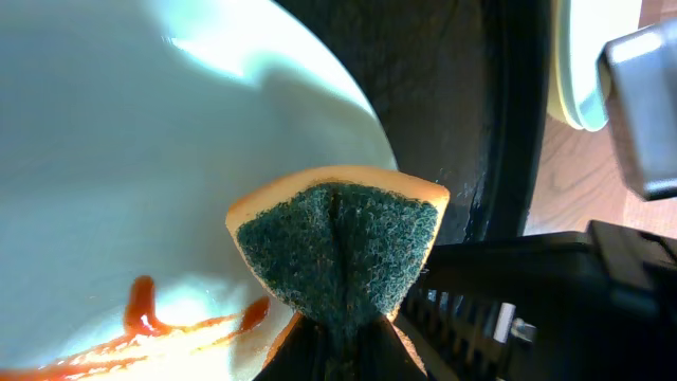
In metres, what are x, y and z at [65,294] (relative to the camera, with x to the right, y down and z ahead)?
(-0.065, 0.024, 0.080)

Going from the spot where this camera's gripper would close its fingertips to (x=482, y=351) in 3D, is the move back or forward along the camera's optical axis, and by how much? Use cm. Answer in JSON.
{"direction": "forward", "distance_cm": 2.0}

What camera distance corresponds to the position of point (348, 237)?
0.08 m

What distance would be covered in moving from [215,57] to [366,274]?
0.218ft

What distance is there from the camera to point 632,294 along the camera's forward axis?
74 mm

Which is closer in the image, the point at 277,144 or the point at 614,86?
the point at 614,86

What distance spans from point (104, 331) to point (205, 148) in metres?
0.05

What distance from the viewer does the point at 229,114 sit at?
9.6cm

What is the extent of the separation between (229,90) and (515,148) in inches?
7.19

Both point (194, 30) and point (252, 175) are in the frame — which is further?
point (252, 175)

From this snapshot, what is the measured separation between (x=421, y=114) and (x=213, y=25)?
4.03 inches

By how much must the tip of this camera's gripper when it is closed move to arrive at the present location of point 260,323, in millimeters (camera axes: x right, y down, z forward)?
(-27, 12, 23)

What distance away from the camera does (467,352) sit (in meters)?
0.11

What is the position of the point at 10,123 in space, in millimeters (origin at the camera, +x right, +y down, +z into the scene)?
(-66, -14, 68)

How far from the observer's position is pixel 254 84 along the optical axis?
96 millimetres

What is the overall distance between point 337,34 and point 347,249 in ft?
0.26

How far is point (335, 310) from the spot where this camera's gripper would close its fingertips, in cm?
2.1

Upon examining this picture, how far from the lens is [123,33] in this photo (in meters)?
0.08

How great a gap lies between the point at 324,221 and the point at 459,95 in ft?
0.44

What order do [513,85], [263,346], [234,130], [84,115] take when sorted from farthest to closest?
[513,85]
[263,346]
[234,130]
[84,115]

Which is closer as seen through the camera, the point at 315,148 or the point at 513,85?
the point at 315,148

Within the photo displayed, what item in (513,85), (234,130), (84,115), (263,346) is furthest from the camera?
(513,85)

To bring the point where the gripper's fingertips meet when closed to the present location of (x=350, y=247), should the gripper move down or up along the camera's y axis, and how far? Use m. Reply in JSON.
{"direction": "up", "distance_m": 0.021}

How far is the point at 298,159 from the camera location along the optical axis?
0.11 metres

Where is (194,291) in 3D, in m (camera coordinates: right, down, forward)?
(-0.043, 0.029, 0.100)

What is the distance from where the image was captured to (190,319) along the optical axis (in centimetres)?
10.1

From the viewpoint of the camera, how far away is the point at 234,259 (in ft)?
0.35
